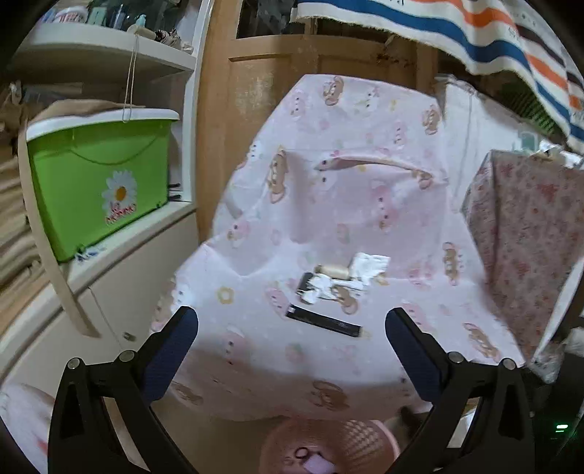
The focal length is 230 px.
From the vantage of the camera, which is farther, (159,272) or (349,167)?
(159,272)

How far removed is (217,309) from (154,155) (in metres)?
0.448

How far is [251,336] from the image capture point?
252 millimetres

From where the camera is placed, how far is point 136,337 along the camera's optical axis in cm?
42.9

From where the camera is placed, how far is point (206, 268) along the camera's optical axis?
330mm

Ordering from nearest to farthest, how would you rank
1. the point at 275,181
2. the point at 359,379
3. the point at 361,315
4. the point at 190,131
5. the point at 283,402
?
the point at 359,379 → the point at 283,402 → the point at 361,315 → the point at 275,181 → the point at 190,131

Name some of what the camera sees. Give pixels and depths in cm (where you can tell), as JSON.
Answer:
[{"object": "daisy", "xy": [121, 193], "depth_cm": 39.3}, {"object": "striped cloth", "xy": [474, 32]}, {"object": "flat black strip", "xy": [323, 321], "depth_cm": 28.4}, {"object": "pale roll", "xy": [332, 271], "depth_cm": 36.5}, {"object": "pink-patterned cloth", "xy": [328, 226], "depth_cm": 37.0}]

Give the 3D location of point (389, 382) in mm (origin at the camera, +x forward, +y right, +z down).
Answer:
(197, 110, 155)

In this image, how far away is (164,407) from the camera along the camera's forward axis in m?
0.434

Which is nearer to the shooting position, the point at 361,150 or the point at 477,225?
the point at 361,150

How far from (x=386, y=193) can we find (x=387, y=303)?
0.575ft

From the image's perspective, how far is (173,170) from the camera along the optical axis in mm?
601

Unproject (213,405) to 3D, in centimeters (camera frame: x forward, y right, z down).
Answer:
(30.3, -13.7, 28.6)

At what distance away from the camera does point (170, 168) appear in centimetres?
60.4

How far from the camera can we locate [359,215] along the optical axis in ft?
1.152

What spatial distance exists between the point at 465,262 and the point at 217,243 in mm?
492

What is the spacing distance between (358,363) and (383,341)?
5.2 centimetres

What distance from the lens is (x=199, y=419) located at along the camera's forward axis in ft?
1.413
